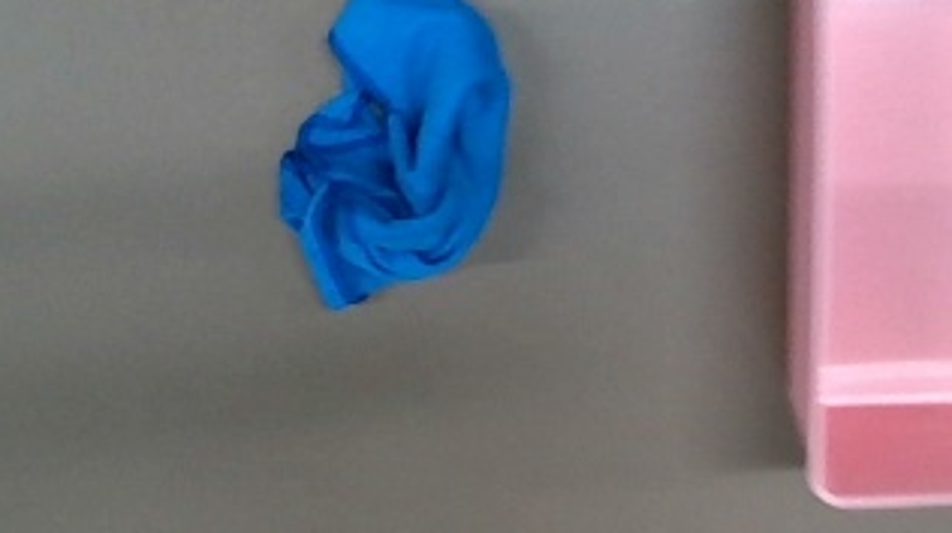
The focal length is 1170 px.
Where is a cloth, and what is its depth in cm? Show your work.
Pixel: (393, 173)
Edge pixels: (315, 115), (498, 184)
Apparent size = sqrt((498 - 315)^2 + (184 - 115)^2) = 196 px
Physical size ≈ 9.6 cm
Distance = focal length * physical size / apparent size = 1170 * 9.6 / 196 = 57.3 cm
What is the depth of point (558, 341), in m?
0.605
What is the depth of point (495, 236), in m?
0.595
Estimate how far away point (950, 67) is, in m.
0.572
